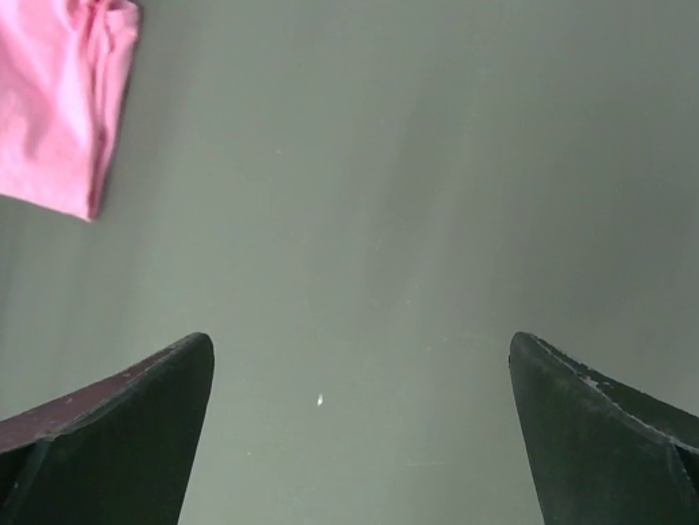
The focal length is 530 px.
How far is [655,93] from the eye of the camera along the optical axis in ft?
0.747

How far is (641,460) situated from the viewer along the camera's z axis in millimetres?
77

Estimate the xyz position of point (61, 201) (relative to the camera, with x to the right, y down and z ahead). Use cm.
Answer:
(-24.0, -5.0, 45.0)

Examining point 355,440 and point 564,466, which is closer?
point 564,466

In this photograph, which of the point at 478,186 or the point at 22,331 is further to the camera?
the point at 22,331

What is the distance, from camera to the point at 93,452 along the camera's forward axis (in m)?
0.085

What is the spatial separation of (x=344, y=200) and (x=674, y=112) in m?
0.173

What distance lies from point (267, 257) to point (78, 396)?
247 mm

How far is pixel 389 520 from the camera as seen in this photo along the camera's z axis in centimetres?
28.8

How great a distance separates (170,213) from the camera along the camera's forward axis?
0.396 m

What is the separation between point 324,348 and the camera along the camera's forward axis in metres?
0.317

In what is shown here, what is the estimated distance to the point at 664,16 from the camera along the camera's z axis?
22.7cm

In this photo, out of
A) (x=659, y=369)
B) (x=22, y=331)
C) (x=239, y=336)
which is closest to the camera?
(x=659, y=369)

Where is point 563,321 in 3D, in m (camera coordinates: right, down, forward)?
(0.101, 0.028, 0.244)

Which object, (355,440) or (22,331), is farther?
(22,331)

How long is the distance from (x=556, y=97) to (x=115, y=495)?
0.244 meters

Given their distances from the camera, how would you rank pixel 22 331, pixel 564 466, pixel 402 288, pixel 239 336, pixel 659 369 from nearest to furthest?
pixel 564 466 < pixel 659 369 < pixel 402 288 < pixel 239 336 < pixel 22 331

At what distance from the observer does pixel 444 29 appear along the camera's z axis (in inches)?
11.20

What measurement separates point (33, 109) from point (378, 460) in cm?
40.0

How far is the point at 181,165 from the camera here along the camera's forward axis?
39.2 cm

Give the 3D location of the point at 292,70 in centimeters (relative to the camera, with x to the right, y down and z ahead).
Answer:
(-3.6, -12.2, 34.0)

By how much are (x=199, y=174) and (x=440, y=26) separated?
195 mm

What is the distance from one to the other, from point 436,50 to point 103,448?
261mm
